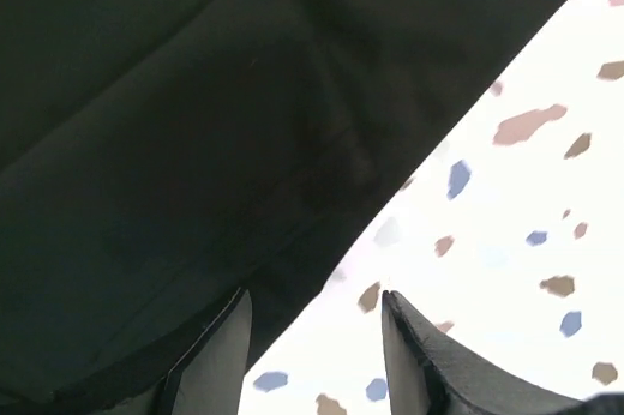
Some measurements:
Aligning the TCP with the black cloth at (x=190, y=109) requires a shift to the left.
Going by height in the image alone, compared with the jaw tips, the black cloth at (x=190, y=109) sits higher.
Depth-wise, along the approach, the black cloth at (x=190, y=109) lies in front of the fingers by 5 centimeters.
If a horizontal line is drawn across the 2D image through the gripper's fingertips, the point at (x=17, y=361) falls below it.
